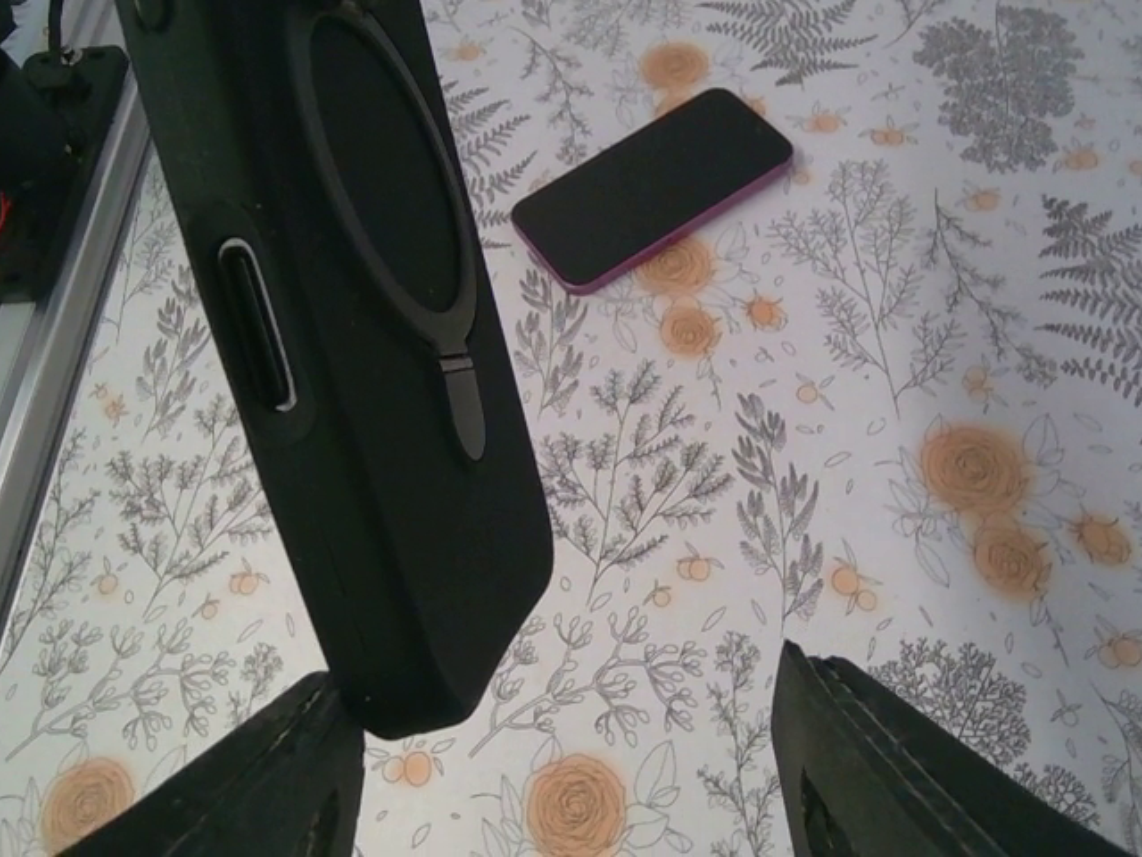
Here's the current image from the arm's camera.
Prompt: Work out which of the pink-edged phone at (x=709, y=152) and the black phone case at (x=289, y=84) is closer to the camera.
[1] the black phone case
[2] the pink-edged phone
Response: 1

